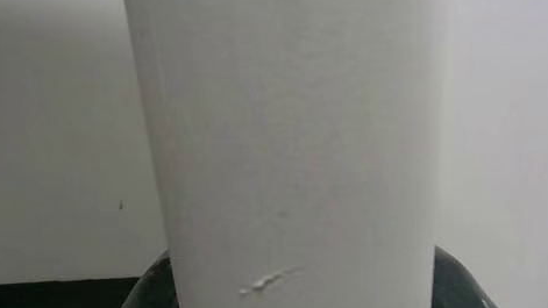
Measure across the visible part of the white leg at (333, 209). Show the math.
Real size ≈ 3.4 cm
Edge pixels: (164, 209), (432, 209)
Size in the image = 432 − 164 = 268 px
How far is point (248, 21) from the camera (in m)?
0.053
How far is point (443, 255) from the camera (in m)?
0.075
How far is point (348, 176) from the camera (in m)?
0.055
